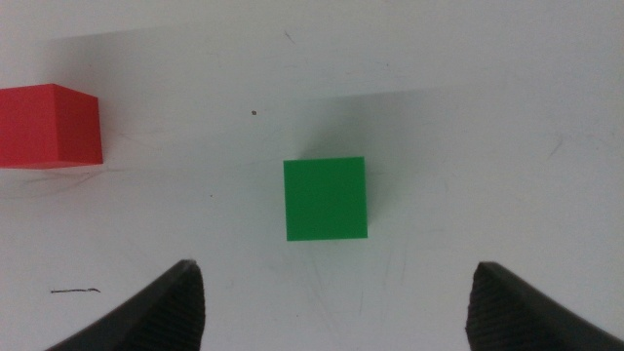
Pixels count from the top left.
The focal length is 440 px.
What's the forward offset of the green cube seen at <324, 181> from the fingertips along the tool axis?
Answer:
0.148 metres
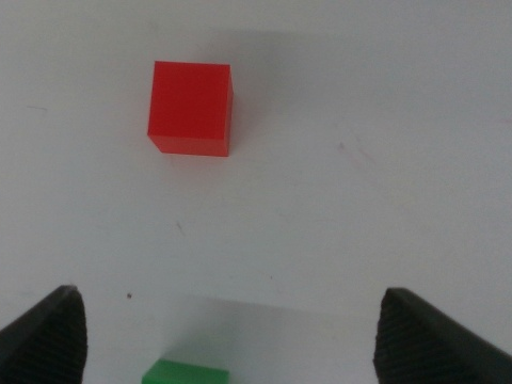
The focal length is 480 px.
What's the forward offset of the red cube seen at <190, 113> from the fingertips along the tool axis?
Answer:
0.199 metres
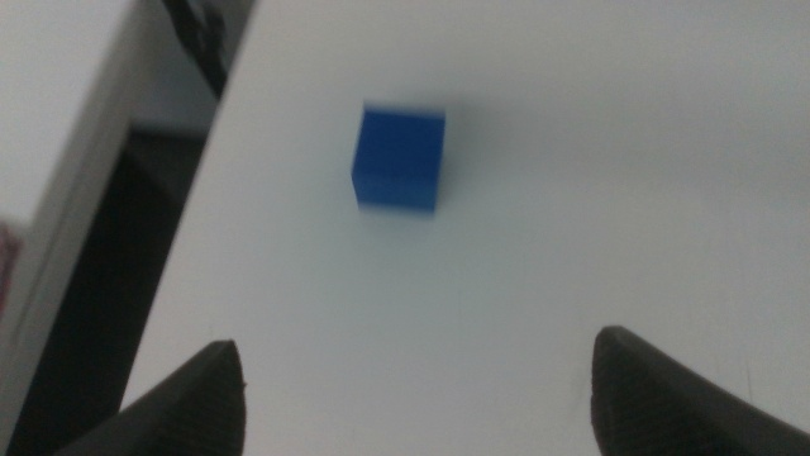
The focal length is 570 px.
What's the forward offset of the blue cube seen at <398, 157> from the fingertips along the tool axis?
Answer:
0.215 metres
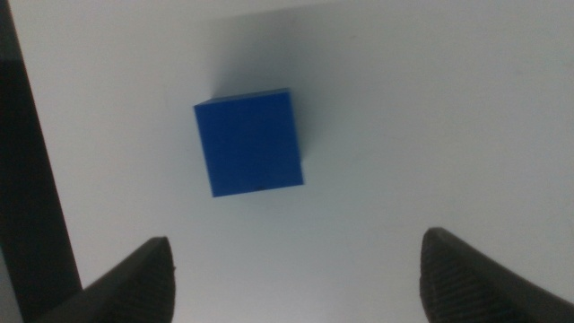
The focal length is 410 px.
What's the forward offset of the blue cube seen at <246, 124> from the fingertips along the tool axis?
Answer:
0.096 metres
